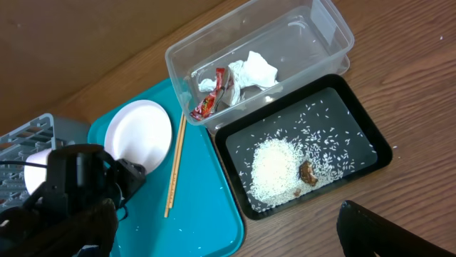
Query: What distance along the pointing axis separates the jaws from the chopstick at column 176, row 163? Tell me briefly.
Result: 36.4 centimeters ahead.
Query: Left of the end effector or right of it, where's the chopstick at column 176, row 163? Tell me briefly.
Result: Left for the chopstick at column 176, row 163.
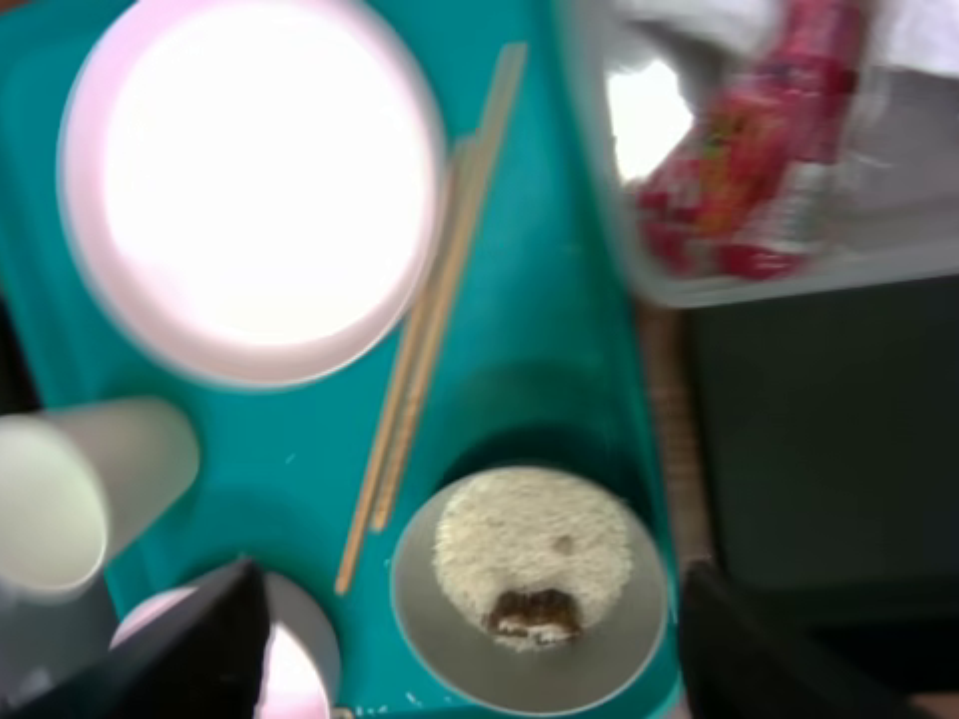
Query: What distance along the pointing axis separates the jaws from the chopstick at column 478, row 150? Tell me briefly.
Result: 23.3 centimeters ahead.
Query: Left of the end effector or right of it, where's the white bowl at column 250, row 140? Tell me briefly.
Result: Left for the white bowl at column 250, row 140.
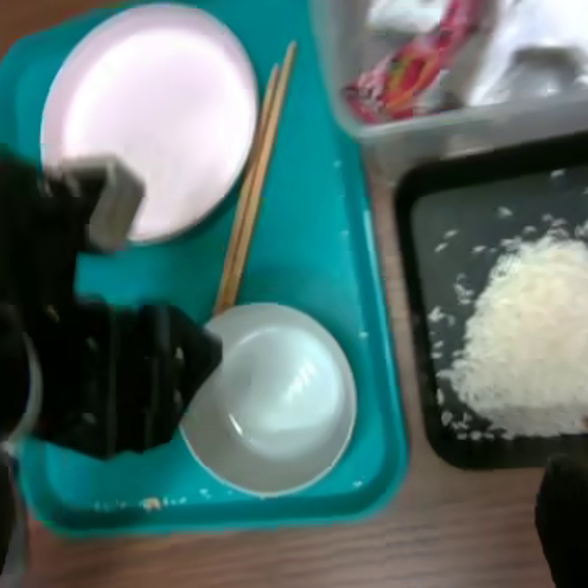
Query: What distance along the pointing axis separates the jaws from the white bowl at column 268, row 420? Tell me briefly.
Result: 24.1 centimeters ahead.
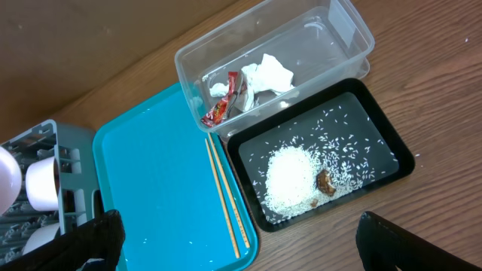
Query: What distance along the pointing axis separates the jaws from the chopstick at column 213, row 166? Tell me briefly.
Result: 35.6 centimeters ahead.
